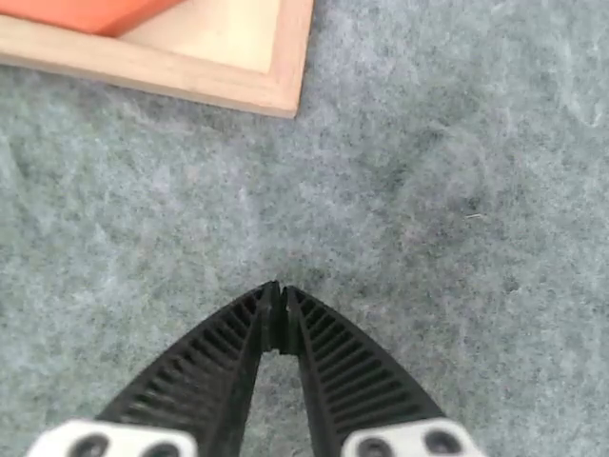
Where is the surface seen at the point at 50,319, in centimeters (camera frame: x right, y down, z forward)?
(-7.4, 2.5, 12.0)

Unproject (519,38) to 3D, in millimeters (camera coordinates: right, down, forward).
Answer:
(74, -69, 155)

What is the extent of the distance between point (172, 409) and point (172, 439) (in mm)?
12

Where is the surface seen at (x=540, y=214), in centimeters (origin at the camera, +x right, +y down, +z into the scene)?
(8.0, -0.5, 15.3)

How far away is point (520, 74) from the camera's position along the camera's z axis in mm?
154

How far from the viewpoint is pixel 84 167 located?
124 mm

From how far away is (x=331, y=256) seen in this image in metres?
0.137

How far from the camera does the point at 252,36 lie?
13.3 centimetres

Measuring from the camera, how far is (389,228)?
0.464 ft

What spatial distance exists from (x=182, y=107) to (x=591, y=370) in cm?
16.6

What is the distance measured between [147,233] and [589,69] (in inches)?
6.57

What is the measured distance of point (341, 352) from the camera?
0.098 m

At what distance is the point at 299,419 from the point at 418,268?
0.061 metres

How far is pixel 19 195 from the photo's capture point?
0.120m

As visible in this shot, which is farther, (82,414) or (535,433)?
(535,433)

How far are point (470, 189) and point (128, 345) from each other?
0.391 ft

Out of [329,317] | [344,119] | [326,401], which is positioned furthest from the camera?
[344,119]

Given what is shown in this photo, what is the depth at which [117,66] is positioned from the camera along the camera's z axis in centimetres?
11.8

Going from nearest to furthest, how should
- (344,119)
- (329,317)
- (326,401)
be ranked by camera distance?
(326,401)
(329,317)
(344,119)

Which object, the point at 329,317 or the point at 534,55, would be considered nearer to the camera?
the point at 329,317

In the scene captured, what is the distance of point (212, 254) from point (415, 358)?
0.073m

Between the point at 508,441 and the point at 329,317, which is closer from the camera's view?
the point at 329,317

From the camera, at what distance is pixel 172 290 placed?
12.7 centimetres
